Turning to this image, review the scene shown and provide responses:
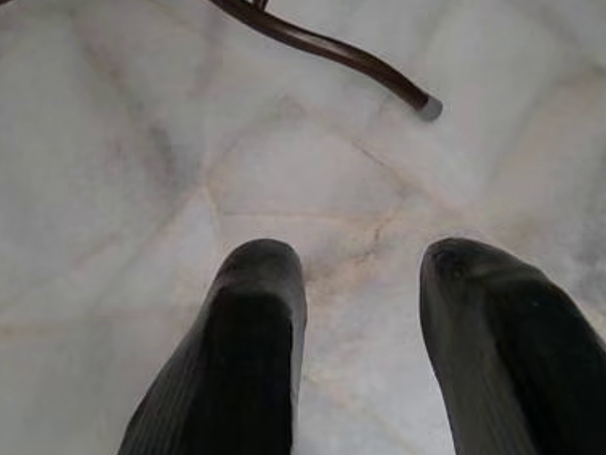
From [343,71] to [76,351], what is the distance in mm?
445

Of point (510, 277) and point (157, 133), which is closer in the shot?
point (510, 277)

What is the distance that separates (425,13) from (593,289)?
384mm

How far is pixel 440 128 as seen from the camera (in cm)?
75.9

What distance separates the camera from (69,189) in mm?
745

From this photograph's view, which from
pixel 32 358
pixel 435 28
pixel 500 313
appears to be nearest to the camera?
pixel 500 313

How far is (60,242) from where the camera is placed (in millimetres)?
725

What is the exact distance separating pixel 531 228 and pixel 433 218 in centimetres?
10.7

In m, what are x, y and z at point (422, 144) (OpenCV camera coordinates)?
(0.137, -0.094, 0.752)

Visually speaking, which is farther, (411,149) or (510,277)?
(411,149)

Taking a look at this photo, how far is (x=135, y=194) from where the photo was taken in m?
0.740

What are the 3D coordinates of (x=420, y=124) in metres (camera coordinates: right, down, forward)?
(0.137, -0.119, 0.761)

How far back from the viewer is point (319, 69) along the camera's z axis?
30.81 inches

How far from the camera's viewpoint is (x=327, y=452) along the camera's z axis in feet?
2.153

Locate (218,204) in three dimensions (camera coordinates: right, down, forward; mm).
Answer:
(-96, -25, 734)

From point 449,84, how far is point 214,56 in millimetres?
287

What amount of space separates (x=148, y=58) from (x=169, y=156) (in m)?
0.138

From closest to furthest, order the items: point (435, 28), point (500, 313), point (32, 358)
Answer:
1. point (500, 313)
2. point (32, 358)
3. point (435, 28)

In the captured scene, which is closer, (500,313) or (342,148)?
(500,313)

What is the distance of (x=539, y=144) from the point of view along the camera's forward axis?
756 mm

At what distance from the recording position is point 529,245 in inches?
28.27

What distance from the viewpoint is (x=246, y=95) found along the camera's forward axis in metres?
0.774

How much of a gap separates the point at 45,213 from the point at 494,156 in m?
0.520
